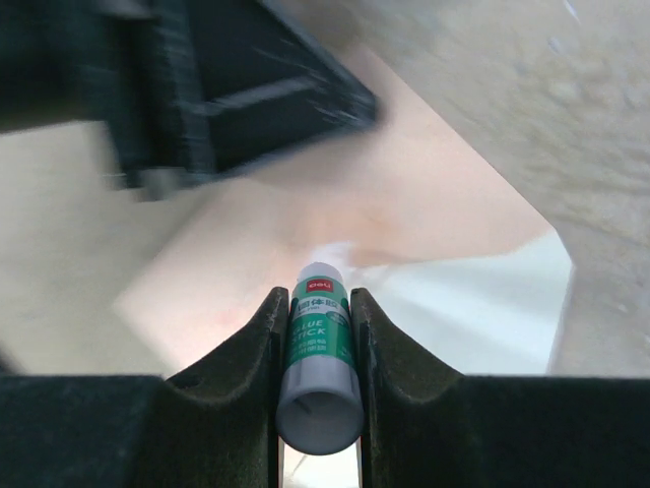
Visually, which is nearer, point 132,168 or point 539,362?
point 132,168

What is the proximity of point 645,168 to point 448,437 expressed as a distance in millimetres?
173

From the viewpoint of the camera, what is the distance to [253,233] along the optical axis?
0.210m

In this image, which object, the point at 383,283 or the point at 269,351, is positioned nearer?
the point at 269,351

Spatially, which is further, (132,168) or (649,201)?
(649,201)

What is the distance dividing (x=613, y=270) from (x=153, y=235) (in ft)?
0.690

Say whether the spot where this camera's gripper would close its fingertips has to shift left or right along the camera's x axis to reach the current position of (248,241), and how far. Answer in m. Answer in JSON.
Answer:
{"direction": "left", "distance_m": 0.035}

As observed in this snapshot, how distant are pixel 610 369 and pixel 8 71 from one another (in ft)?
0.776

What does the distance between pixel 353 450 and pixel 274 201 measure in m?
0.132

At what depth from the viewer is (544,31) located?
0.167m

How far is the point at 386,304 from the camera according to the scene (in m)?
0.203

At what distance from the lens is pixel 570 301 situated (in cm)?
18.5

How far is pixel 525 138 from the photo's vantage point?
0.578ft

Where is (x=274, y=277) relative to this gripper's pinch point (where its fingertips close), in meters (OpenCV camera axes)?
(-0.023, -0.012, 0.064)

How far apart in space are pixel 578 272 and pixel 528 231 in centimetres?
2.7

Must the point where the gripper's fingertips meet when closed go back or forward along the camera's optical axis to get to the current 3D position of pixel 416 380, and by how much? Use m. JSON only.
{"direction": "back", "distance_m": 0.066}

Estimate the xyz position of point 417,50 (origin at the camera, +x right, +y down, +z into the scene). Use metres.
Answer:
(0.037, -0.078, 0.178)

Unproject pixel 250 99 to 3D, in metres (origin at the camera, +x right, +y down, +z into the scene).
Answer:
(-0.025, -0.048, 0.147)

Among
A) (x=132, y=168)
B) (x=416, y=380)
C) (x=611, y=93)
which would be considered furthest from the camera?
(x=611, y=93)

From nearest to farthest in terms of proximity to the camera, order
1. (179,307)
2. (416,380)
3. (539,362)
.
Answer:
(416,380) → (539,362) → (179,307)

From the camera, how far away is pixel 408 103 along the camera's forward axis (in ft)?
0.601

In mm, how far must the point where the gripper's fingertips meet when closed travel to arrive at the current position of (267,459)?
58

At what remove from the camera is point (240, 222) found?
0.211 meters

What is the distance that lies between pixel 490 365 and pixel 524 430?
182 millimetres

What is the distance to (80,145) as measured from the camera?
0.726ft

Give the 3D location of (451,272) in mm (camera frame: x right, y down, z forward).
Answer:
(55, 13, 193)

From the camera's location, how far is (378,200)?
0.637 feet
